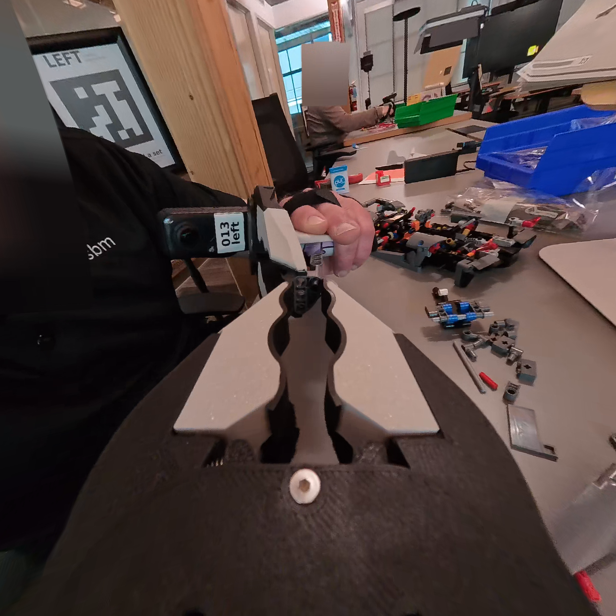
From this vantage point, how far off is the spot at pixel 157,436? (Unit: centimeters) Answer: roughly 6.1 cm
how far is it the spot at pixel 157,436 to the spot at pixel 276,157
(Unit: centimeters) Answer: roughly 157.1 cm
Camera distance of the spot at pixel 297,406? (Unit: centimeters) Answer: roughly 23.5 cm
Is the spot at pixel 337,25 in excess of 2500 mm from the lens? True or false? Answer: true
